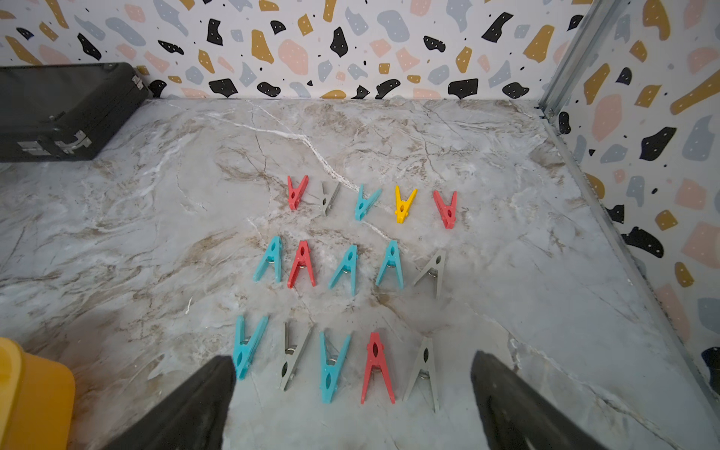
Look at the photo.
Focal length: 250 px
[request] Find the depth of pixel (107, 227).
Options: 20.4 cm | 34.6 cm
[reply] 34.6 cm
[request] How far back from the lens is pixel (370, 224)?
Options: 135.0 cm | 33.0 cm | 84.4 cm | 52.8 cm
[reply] 33.0 cm
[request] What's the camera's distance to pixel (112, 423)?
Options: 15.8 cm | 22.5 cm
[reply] 22.5 cm
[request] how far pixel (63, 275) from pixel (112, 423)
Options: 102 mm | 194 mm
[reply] 194 mm
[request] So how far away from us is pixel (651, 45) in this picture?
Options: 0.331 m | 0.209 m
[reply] 0.331 m
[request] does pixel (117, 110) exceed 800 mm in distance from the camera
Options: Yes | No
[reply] No
